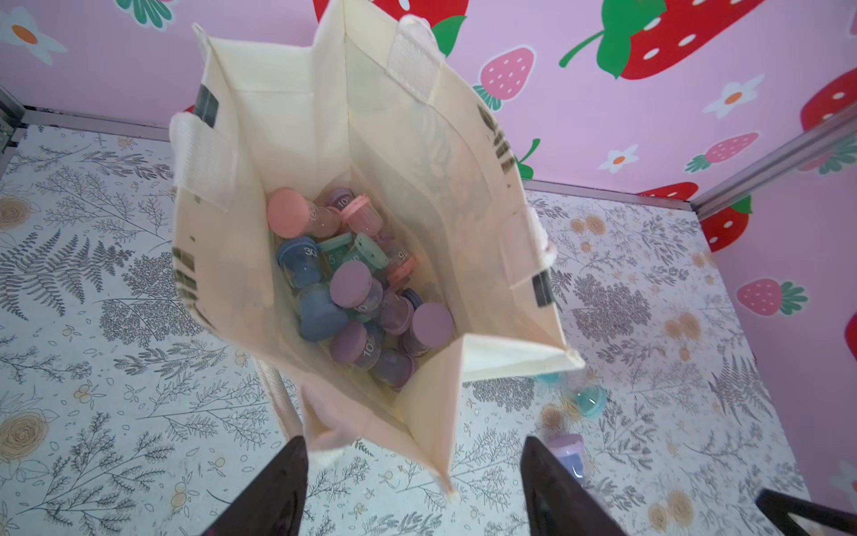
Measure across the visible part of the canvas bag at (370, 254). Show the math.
True size ≈ 22.9 cm
Endpoints: (214, 38), (462, 381)
Size in pixels = sqrt((462 - 214)^2 + (381 - 38)^2) = 423 px
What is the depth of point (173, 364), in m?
0.328
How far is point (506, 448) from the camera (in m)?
0.368
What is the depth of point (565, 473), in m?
0.076
